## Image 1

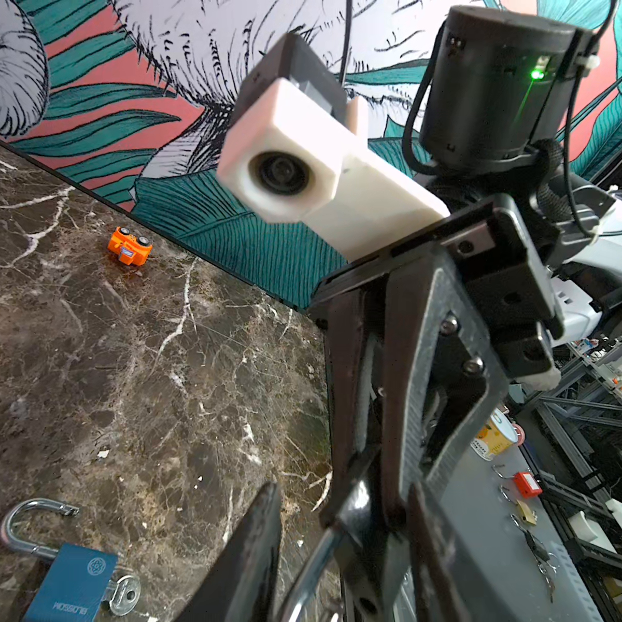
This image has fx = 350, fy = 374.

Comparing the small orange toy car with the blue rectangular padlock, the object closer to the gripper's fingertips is the blue rectangular padlock.
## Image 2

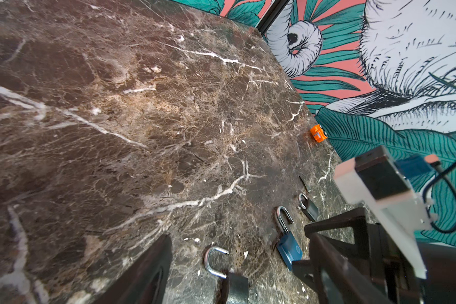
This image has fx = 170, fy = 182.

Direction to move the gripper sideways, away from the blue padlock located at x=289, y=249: left.
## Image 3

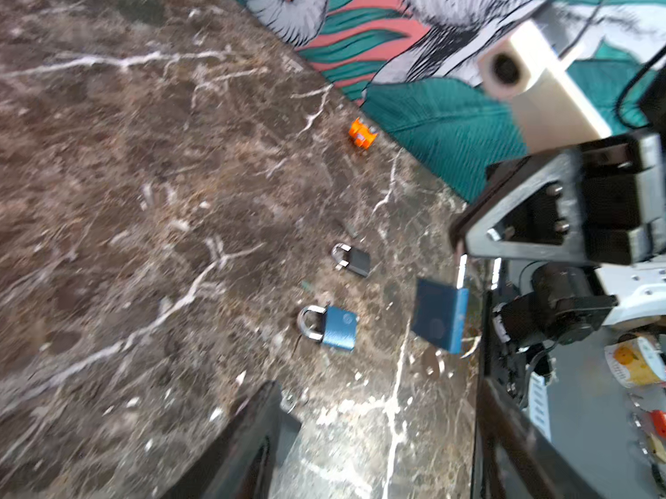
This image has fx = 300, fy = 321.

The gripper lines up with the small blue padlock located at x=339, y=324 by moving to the left.
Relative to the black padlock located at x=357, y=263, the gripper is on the right.
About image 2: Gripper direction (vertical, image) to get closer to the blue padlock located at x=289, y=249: down.
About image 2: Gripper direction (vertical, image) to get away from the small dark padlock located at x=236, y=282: up.
